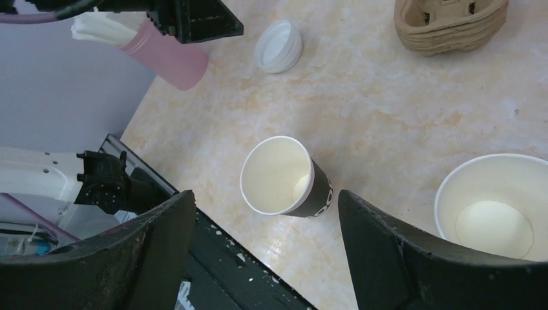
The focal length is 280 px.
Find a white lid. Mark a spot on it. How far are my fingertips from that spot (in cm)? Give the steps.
Where the fingertips would meet: at (266, 195), depth: about 14.9 cm
White lid: at (278, 48), depth: about 49.6 cm
Forward = object depth - fingertip depth = 49.6 - 14.9 = 34.7 cm
Right of the fingertips: about 1.2 cm
Down from the fingertips: about -21.3 cm
Straight-line distance = sqrt(forward^2 + right^2 + down^2) = sqrt(34.7^2 + 1.2^2 + (-21.3)^2) = 40.7 cm
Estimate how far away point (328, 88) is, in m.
0.434
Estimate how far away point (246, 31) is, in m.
0.592
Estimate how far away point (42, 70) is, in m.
0.607
